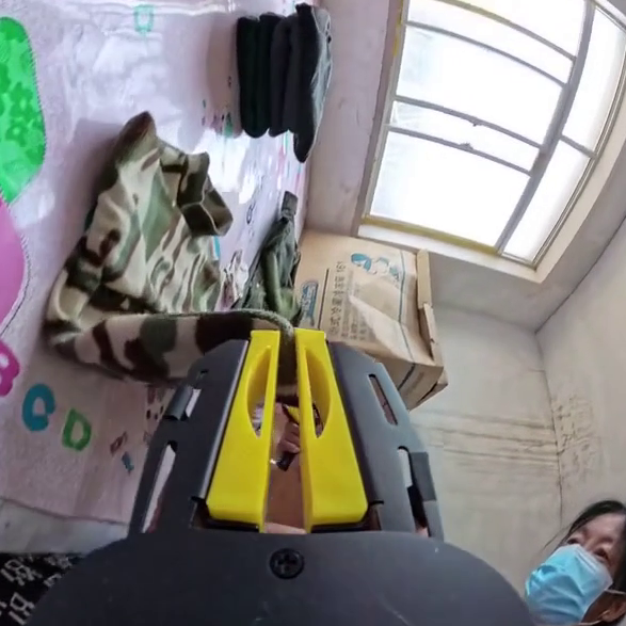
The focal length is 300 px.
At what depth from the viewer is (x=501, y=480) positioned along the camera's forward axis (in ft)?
6.41

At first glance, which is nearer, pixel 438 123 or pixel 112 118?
pixel 112 118

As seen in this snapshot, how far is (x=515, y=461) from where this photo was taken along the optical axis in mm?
2065

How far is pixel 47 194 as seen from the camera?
0.578 feet

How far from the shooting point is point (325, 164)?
81.92 inches

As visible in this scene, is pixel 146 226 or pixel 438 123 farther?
pixel 438 123

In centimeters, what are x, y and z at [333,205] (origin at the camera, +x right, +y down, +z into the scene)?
(17.4, -85.7, 233.6)

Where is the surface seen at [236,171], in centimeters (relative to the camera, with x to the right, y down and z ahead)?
(-17.0, -33.3, 64.6)

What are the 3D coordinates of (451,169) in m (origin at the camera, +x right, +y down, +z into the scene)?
(1.136, -1.160, 2.176)

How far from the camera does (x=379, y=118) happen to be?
5.823 ft

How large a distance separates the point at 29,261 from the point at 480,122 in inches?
103.59

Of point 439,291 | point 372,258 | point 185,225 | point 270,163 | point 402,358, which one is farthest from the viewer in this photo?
point 439,291

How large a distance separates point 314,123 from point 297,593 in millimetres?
712

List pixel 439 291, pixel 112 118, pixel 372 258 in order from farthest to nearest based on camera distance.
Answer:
pixel 439 291 → pixel 372 258 → pixel 112 118

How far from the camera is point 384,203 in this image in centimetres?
253.8

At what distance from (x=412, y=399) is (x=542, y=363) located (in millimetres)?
2125

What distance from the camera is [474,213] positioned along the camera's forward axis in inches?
95.74

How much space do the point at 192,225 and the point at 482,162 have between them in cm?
255.3

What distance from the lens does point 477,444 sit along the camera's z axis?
2.12 metres

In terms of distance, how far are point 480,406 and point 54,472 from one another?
2.82 m

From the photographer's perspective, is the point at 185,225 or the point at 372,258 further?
the point at 372,258

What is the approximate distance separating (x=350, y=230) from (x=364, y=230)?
6.08 inches

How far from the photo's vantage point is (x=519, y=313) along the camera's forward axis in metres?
2.88
